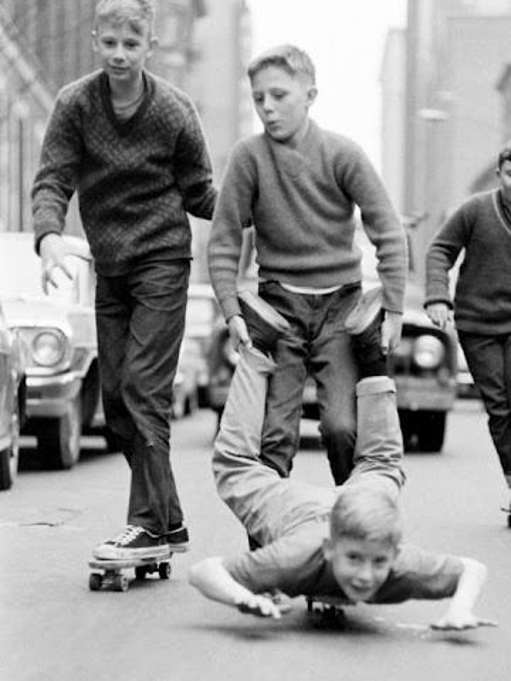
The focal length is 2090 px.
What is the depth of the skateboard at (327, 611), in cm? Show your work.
Edges: (306, 604), (348, 604)
Actual span ≈ 13.6 cm
Span in the image = 348 - 306 = 42 px
Distance = focal length · actual span / span in the image = 2090 · 13.6 / 42 = 676.8 cm
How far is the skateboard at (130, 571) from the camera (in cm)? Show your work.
Edges: (88, 578), (171, 567)
Actual span ≈ 30.2 cm
Span in the image = √((171 - 88)² + (578 - 567)²) = 84 px
Distance = focal length · actual span / span in the image = 2090 · 30.2 / 84 = 751.4 cm
